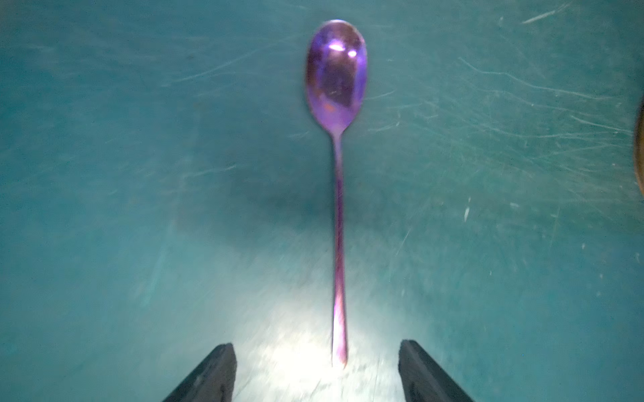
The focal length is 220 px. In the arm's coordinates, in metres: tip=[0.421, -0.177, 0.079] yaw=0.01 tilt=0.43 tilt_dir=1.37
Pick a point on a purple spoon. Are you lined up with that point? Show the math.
Purple spoon: pixel (336, 80)
Spot straight below the gripper: (309, 285)
Offset right in the picture ≈ 0.018 m
Offset up in the picture ≈ 0.131 m
Picture right, in the arm's axes = (cos(yaw), sin(yaw)) = (cos(0.01), sin(0.01)) = (1.000, 0.010)
Picture up, in the arm's axes = (-sin(yaw), cos(yaw)) = (-0.010, 1.000)
Move = offset right × picture right + offset up × picture up = 0.018 × (1.000, 0.010) + 0.131 × (-0.010, 1.000) = (0.017, 0.131) m
Target = tip + move = (0.421, -0.177) + (0.017, 0.131) = (0.438, -0.046) m
Distance to move = √(0.017² + 0.131²) = 0.132 m
Lined up (within 0.02 m)? 0.132 ≥ 0.02, so no
